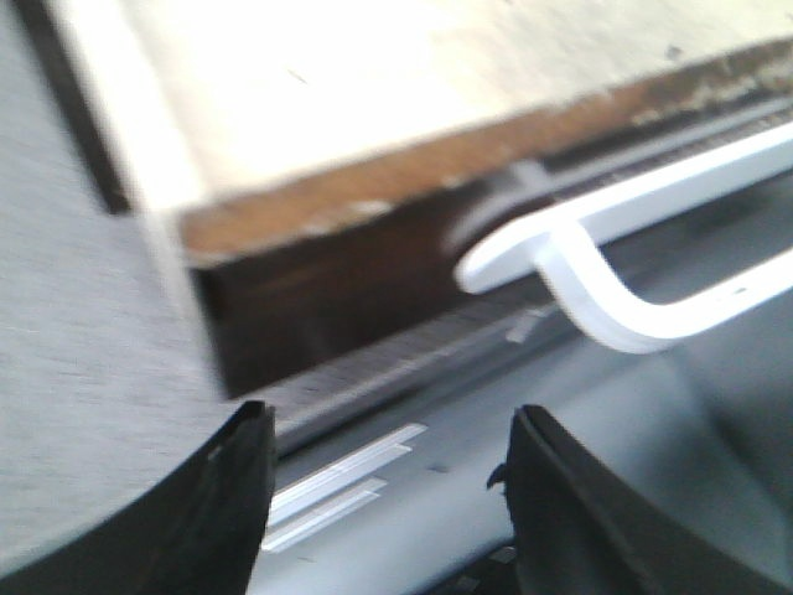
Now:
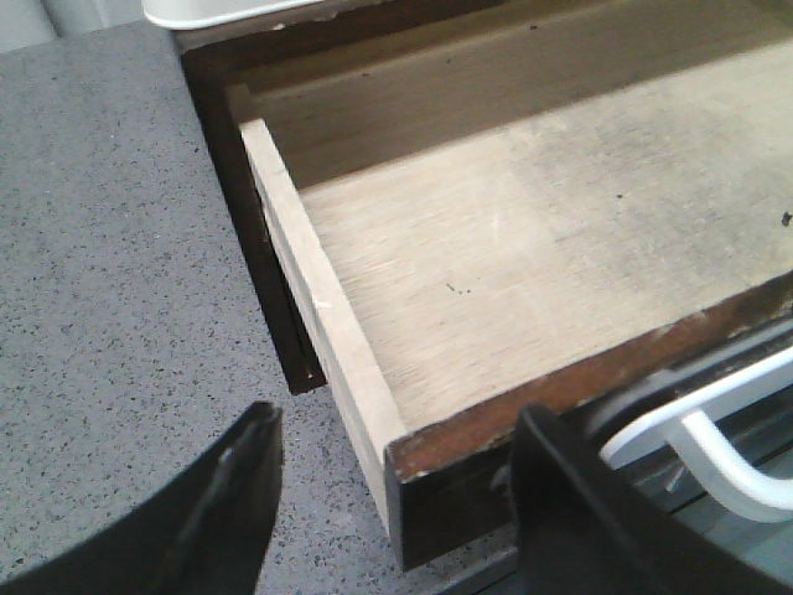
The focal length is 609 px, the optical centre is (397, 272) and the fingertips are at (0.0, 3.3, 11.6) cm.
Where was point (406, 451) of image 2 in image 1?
[197, 223]
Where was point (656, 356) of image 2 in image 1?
[549, 136]
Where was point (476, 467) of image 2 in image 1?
[306, 261]
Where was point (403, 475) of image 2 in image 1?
[190, 259]
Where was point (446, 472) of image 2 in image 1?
[265, 262]
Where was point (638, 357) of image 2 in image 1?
[527, 135]
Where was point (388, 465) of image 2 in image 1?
[172, 242]
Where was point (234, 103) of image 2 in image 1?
out of view
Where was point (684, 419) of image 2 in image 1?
[557, 236]
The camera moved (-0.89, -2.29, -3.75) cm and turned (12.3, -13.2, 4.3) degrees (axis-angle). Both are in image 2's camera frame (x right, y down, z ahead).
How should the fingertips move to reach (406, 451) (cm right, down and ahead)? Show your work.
In image 1: (197, 223)
Lens distortion: small
Without the rotation = (197, 223) rotated by (-12.3, 13.2, -4.3) degrees = (345, 363)
Disparity in y = 363 - 451 = -88 px
Pixels from centre = 363 - 272 = 91 px
Depth = (focal length · move down - pixels from centre · move ahead) / disparity = (609 · (-2.29) - 91 · (-3.75)) / (-88) = (-1394.61 - (-341.25)) / (-88) = -1053.36 / (-88) = 12.0 cm
Right of the camera = (x - centre x) · depth / focal length = (406 - 397) · 12.0 / 609 = 0.2 cm
Down from the camera = (y - centre y) · depth / focal length = (451 - 272) · 12.0 / 609 = 3.5 cm
From the fingertips = (right, down, depth) - fingertips = (0.2, 3.5, 12.0) - (0.0, 3.3, 11.6) = (0.2, 0.2, 0.4) cm
Would closing now pinch that exact spot? yes
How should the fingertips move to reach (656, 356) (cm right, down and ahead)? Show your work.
In image 1: (549, 136)
Lens distortion: small
Without the rotation = (549, 136) rotated by (-12.3, 13.2, -4.3) degrees = (697, 246)
Disparity in y = 246 - 356 = -110 px
Pixels from centre = 246 - 272 = -26 px
Depth = (focal length · move down - pixels from centre · move ahead) / disparity = (609 · (-2.29) - (-26) · (-3.75)) / (-110) = (-1394.61 - 97.5) / (-110) = -1492.11 / (-110) = 13.6 cm
Right of the camera = (x - centre x) · depth / focal length = (656 - 397) · 13.6 / 609 = 5.8 cm
Down from the camera = (y - centre y) · depth / focal length = (356 - 272) · 13.6 / 609 = 1.9 cm
From the fingertips = (right, down, depth) - fingertips = (5.8, 1.9, 13.6) - (0.0, 3.3, 11.6) = (5.8, -1.4, 2.0) cm
Would closing now pinch that exact spot? no
